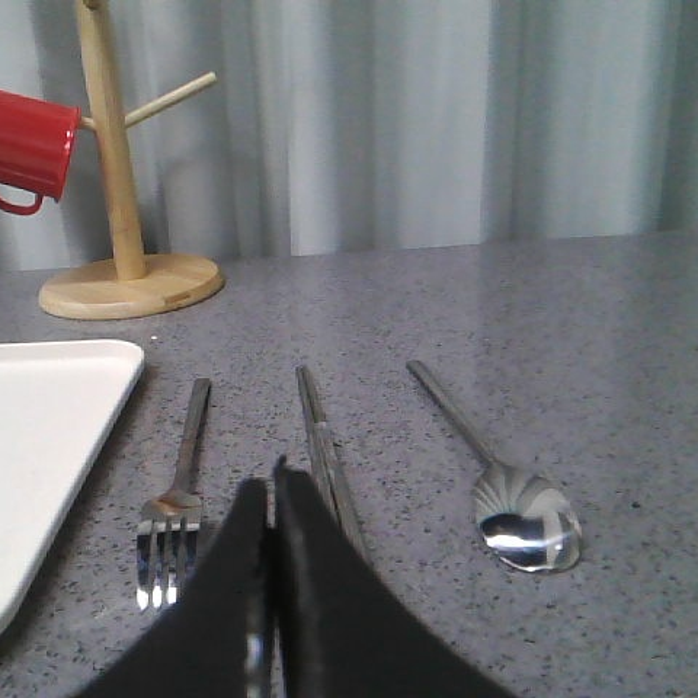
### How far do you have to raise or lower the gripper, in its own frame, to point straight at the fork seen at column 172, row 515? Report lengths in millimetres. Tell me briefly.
Move 87 millimetres down.

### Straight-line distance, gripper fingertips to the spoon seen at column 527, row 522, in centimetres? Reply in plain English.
Straight-line range from the fingertips to the spoon seen at column 527, row 522: 18.2 centimetres.

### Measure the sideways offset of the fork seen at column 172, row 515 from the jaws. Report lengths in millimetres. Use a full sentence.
The off-center distance of the fork seen at column 172, row 515 from the gripper centerline is 38 millimetres to the left.

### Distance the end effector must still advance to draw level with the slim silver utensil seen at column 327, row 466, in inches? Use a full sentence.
The forward offset of the slim silver utensil seen at column 327, row 466 from the gripper's fingertips along the gripper's pointing direction is 7.2 inches.

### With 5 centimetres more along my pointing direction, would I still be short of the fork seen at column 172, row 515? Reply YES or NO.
YES.

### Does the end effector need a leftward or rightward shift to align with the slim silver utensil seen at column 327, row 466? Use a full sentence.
To line up with the slim silver utensil seen at column 327, row 466, the gripper must shift right.

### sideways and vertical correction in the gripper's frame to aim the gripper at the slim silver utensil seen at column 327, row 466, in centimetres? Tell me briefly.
You'd move 2.5 centimetres to the right and 9.9 centimetres down.

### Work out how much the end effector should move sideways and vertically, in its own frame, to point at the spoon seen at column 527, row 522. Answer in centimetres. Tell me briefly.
Shift 9.4 centimetres to the right and 8.9 centimetres down.

